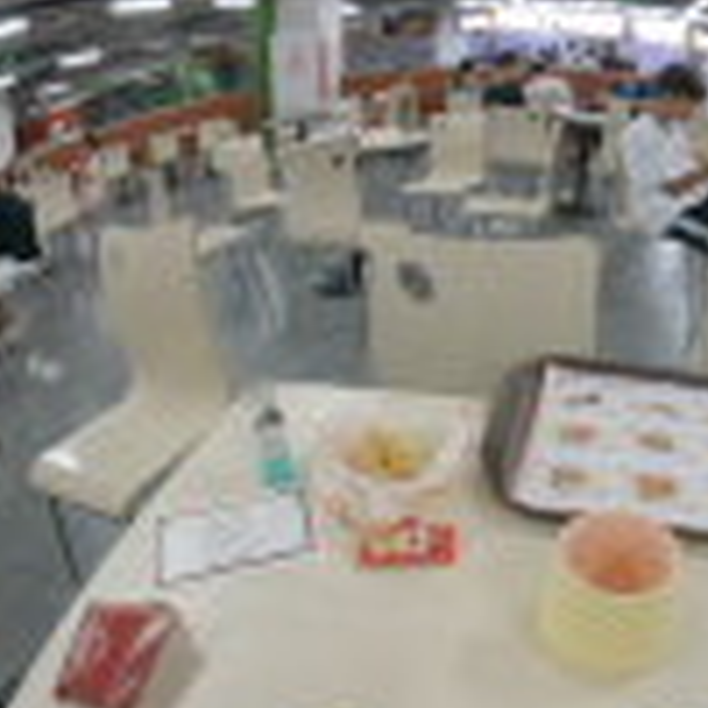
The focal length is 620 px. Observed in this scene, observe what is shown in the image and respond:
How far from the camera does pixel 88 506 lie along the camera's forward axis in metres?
1.28

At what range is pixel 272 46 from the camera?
684.5 cm

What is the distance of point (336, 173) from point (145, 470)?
138.8 centimetres

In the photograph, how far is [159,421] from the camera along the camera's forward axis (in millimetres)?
1470

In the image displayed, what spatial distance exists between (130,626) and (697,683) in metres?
0.44

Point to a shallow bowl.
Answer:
[392, 449]

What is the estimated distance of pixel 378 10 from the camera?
23.577ft

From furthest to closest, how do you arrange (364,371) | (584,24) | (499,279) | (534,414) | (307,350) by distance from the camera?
(584,24)
(307,350)
(364,371)
(499,279)
(534,414)

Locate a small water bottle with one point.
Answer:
[279,463]

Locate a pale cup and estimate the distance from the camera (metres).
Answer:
[612,598], 0.335 metres

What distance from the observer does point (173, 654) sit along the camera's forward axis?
455 millimetres

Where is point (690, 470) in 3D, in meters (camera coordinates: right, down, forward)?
(0.337, 0.108, 0.552)

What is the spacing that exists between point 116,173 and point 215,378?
6.17 m

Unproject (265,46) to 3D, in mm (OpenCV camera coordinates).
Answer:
(-1283, -3824, 6812)

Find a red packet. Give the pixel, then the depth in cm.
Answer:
[116,654], 41.7 cm

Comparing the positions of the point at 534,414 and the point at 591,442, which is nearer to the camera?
the point at 591,442

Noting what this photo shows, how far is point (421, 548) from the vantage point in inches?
20.19

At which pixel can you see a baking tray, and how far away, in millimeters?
[654, 449], 590 millimeters

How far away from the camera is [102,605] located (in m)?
0.46

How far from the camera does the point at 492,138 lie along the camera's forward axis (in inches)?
151.14

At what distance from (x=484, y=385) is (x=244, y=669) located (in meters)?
0.65
